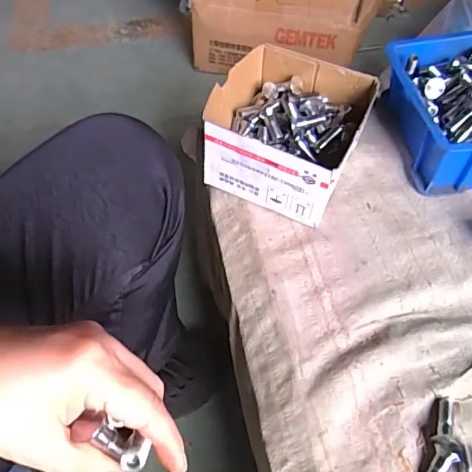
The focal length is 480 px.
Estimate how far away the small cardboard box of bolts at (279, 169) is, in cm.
49.1
